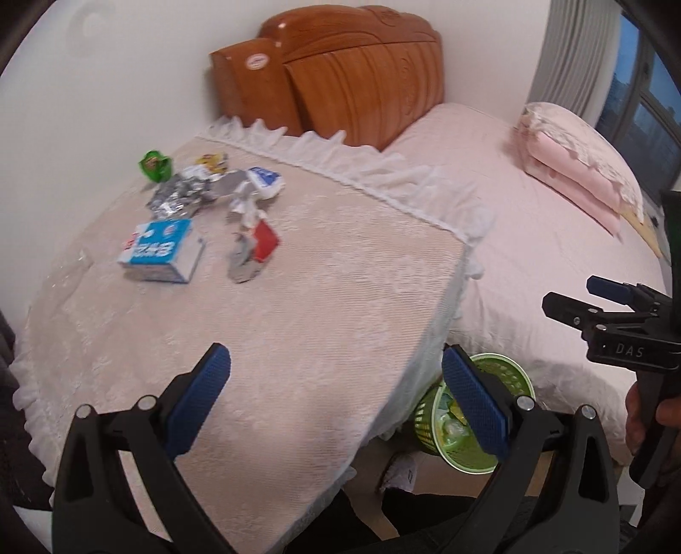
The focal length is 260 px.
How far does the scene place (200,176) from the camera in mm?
303

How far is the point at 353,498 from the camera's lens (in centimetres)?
73.1

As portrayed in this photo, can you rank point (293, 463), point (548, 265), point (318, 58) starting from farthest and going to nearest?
point (548, 265)
point (318, 58)
point (293, 463)

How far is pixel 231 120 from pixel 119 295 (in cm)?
42.6

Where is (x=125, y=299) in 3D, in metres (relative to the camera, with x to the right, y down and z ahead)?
(-0.272, 0.028, 0.259)

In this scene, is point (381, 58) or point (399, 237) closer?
point (399, 237)

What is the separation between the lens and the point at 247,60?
0.371 metres

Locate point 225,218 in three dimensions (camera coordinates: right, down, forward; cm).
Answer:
(-14.7, -7.8, 32.1)

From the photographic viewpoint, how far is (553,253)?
0.665 meters

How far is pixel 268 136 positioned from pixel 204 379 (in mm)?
455

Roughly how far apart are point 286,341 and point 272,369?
0.029 meters

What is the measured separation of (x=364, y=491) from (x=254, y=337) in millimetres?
932

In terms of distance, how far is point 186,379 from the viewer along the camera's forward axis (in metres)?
0.079

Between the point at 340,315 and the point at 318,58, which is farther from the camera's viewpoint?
the point at 318,58

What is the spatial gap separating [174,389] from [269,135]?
0.468m

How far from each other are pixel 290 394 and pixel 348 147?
0.368 m

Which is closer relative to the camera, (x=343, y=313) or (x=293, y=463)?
(x=293, y=463)

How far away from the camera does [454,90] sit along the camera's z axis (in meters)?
1.252

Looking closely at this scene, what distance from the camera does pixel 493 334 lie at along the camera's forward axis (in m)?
0.564

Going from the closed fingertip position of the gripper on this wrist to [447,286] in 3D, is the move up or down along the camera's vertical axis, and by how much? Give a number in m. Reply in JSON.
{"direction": "up", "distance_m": 0.026}

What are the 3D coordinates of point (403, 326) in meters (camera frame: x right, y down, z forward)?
(0.062, 0.044, 0.232)

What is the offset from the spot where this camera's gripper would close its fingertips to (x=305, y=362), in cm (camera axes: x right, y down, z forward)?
(-2.6, 3.8, 8.8)

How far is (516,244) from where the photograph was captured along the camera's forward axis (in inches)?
26.78

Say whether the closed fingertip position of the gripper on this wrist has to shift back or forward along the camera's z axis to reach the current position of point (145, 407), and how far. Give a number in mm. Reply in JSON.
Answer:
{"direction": "back", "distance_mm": 71}

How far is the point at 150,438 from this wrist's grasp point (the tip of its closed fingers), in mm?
97

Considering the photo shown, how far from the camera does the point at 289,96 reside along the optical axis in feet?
1.631

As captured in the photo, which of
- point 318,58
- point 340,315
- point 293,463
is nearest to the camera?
point 293,463
